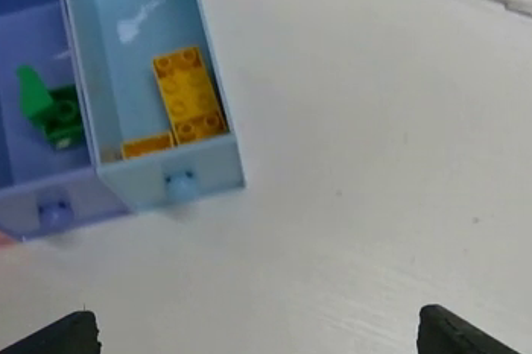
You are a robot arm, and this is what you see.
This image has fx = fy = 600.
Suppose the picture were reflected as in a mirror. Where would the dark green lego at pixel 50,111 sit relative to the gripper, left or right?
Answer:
Right
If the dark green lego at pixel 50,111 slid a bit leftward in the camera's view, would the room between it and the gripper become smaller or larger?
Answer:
Larger
